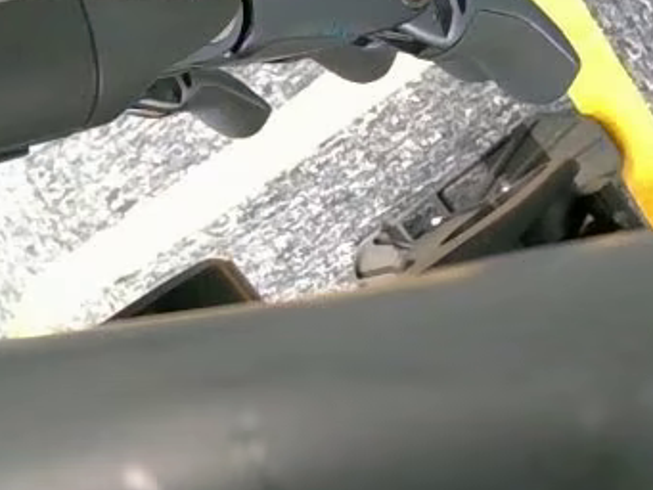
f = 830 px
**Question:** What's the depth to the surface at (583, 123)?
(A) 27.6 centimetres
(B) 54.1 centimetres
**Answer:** (B) 54.1 centimetres

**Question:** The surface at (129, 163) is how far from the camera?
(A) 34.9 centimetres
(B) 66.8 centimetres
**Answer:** (B) 66.8 centimetres

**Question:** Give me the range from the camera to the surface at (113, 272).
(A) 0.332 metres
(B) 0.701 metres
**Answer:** (B) 0.701 metres

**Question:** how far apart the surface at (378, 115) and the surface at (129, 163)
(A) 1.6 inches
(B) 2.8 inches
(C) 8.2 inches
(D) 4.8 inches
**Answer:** (C) 8.2 inches

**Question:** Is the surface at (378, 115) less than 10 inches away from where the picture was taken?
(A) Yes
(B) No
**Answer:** (B) No

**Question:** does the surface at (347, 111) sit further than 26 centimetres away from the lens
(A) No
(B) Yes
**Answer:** (B) Yes

